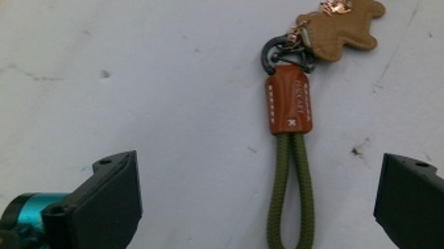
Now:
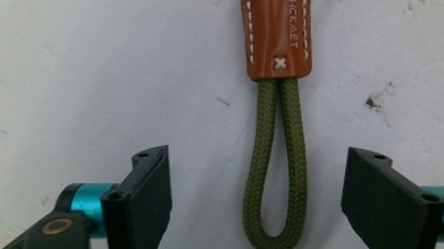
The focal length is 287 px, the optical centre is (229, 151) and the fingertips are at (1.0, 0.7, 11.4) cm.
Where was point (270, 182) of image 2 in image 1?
[286, 208]
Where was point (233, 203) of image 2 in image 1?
[259, 223]
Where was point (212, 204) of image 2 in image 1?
[242, 225]
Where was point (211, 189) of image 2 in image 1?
[242, 213]
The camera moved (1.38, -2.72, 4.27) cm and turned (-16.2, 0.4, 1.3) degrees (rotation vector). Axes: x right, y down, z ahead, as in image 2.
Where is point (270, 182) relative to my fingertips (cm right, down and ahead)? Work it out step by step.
Match in image 1: (286, 208)
Lens distortion: small
Corrected for the turn = (286, 208) rotated by (16.2, -0.4, -1.3) degrees = (283, 125)
Parallax in y = 125 - 182 = -57 px
Pixels from centre = 125 - 151 = -26 px
Depth = (focal length · move down - pixels from centre · move ahead) / parallax = (287 · (-2.72) - (-26) · 4.27) / (-57) = (-780.64 - (-111.02)) / (-57) = -669.62 / (-57) = 11.7 cm
Right of the camera = (x - centre x) · depth / focal length = (270 - 229) · 11.7 / 287 = 1.7 cm
Down from the camera = (y - centre y) · depth / focal length = (182 - 151) · 11.7 / 287 = 1.3 cm
Offset = (right, down, depth) - fingertips = (1.7, 1.3, 11.7) - (1.0, 0.7, 11.4) = (0.7, 0.6, 0.3) cm
Is that point where the fingertips would close? yes
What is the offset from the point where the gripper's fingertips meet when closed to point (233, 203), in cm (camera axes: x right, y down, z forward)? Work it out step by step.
Match in image 1: (259, 223)
Lens distortion: small
Corrected for the turn = (259, 223) rotated by (16.2, -0.4, -1.3) degrees = (257, 140)
Parallax in y = 140 - 203 = -63 px
Pixels from centre = 140 - 151 = -11 px
Depth = (focal length · move down - pixels from centre · move ahead) / parallax = (287 · (-2.72) - (-11) · 4.27) / (-63) = (-780.64 - (-46.97)) / (-63) = -733.67 / (-63) = 11.6 cm
Right of the camera = (x - centre x) · depth / focal length = (233 - 229) · 11.6 / 287 = 0.2 cm
Down from the camera = (y - centre y) · depth / focal length = (203 - 151) · 11.6 / 287 = 2.1 cm
Offset = (right, down, depth) - fingertips = (0.2, 2.1, 11.6) - (1.0, 0.7, 11.4) = (-0.8, 1.4, 0.2) cm
Is that point where the fingertips would close? maybe
